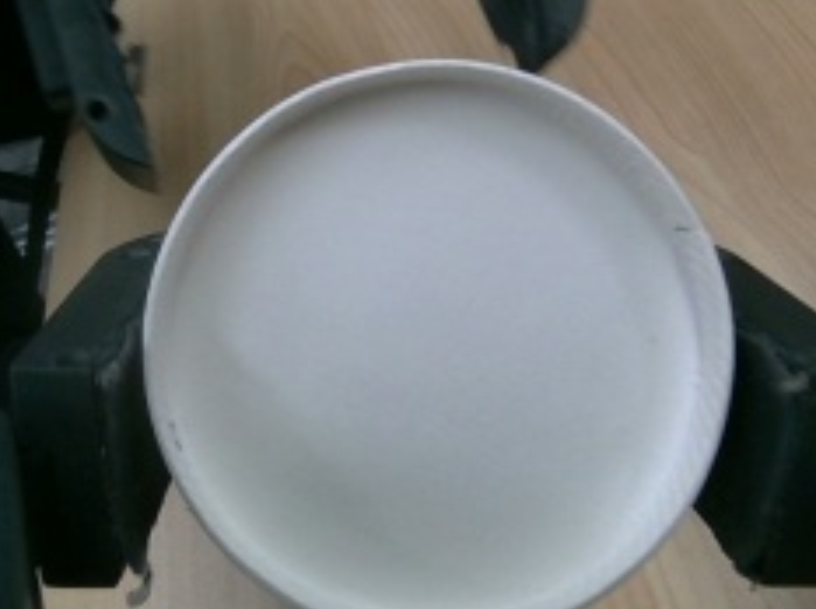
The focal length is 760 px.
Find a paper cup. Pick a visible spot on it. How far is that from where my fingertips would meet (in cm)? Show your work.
Where the fingertips would meet: pixel (408, 289), depth ~ 11.2 cm
Paper cup: pixel (439, 316), depth ~ 7.5 cm
Ahead = object depth - fingertip depth = 7.5 - 11.2 = -3.7 cm
Right of the fingertips ~ 0.0 cm
Down from the fingertips ~ 0.1 cm
Distance = sqrt(ahead**2 + right**2 + down**2) = sqrt((-3.7)**2 + 0.0**2 + 0.1**2) = 3.7 cm
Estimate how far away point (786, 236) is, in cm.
22.7
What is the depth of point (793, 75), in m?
0.264
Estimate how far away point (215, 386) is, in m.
0.075
